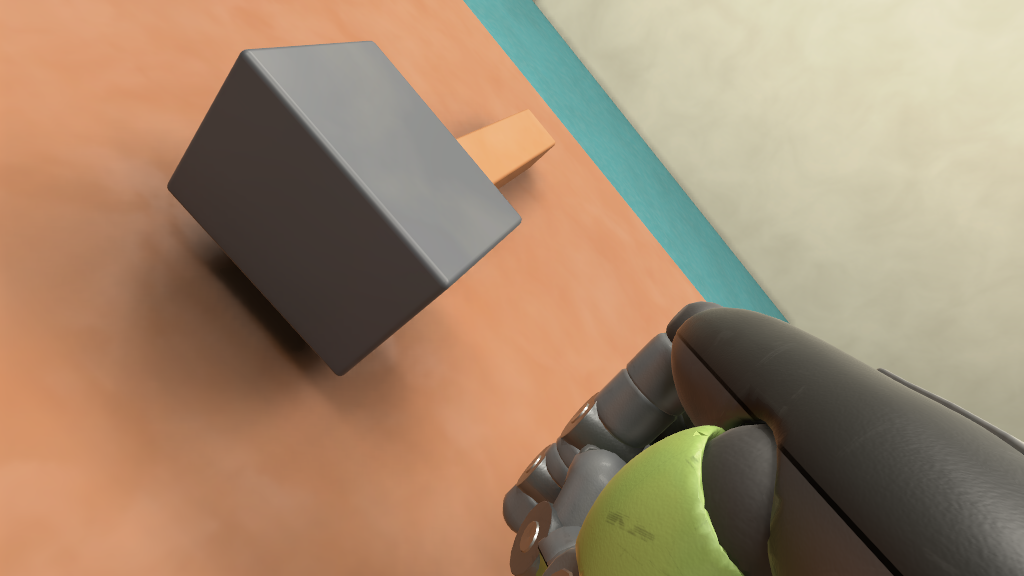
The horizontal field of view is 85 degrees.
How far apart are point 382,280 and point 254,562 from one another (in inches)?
3.17

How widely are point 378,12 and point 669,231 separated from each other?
10.712ft

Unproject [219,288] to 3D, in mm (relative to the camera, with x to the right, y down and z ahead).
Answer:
(-94, 0, 180)

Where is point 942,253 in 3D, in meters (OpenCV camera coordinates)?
(2.863, -0.229, 3.731)

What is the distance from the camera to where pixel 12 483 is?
0.400ft

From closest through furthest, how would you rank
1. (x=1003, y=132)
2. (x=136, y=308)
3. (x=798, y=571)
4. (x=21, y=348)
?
1. (x=798, y=571)
2. (x=21, y=348)
3. (x=136, y=308)
4. (x=1003, y=132)

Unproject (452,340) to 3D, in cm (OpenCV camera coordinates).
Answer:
(-2.6, 2.3, 24.3)

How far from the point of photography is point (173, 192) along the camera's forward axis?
0.527 feet

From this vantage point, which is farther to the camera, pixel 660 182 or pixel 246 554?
pixel 660 182

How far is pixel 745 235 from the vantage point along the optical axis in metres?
4.157

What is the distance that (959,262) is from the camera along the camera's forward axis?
3.715 meters

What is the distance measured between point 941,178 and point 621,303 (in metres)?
4.210

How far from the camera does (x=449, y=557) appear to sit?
0.186m

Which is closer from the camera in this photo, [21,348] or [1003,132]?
[21,348]

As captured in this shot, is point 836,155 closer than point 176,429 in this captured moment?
No

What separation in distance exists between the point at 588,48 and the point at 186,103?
422.7cm

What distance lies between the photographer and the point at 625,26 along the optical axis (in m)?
3.893

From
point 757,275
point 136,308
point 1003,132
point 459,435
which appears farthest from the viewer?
point 757,275

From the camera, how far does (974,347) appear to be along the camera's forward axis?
3.886 metres

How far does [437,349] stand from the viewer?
0.234 meters

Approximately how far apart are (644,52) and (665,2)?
328 mm

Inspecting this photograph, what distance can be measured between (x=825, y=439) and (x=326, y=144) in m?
0.119

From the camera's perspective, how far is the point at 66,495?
0.417ft
